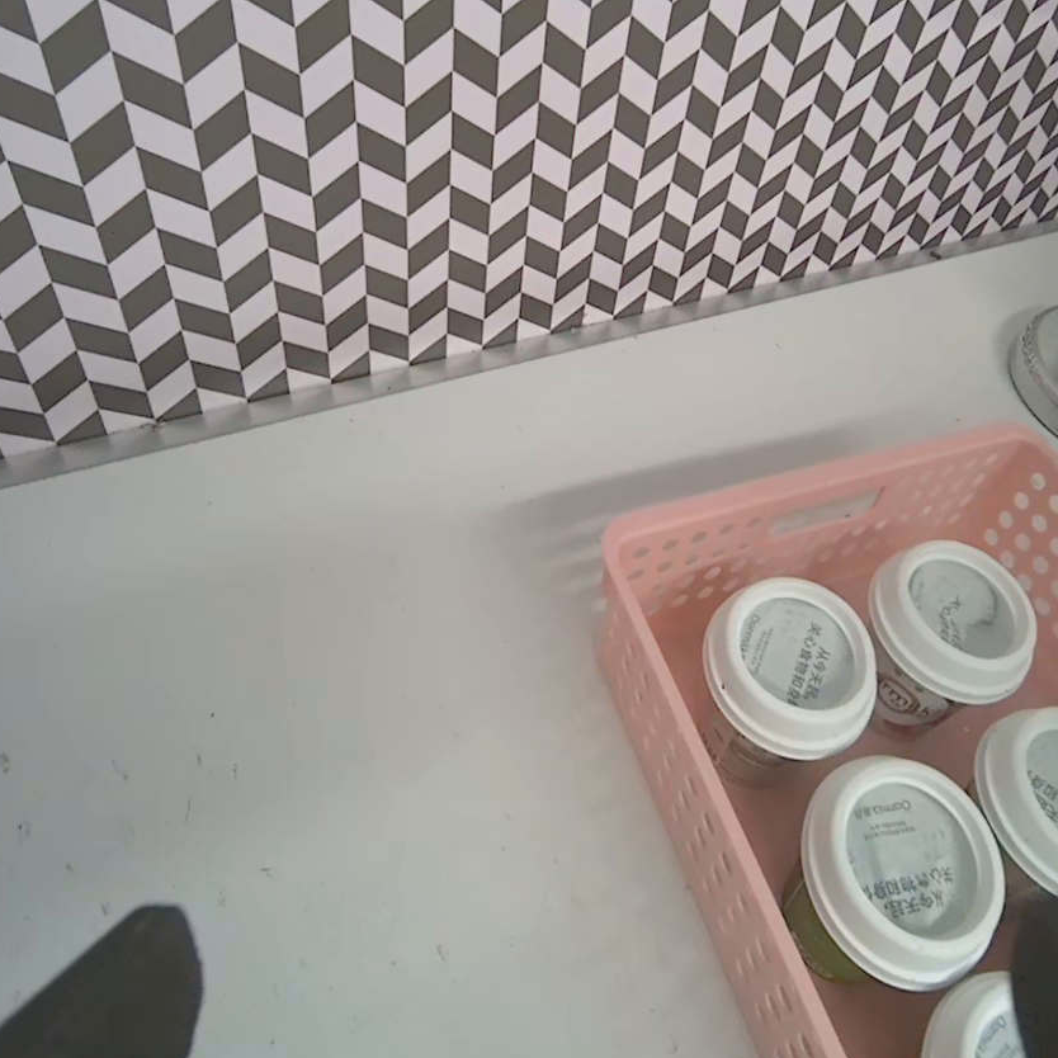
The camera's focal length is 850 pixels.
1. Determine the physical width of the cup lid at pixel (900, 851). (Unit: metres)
0.071 metres.
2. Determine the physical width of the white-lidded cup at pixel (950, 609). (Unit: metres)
0.073 metres.
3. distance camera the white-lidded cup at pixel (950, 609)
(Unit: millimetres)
395 millimetres.
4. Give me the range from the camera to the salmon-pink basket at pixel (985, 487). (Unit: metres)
0.474 metres.
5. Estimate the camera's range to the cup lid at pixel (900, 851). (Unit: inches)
12.4 inches.
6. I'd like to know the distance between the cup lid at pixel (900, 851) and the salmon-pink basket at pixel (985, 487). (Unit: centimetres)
22.5 centimetres.
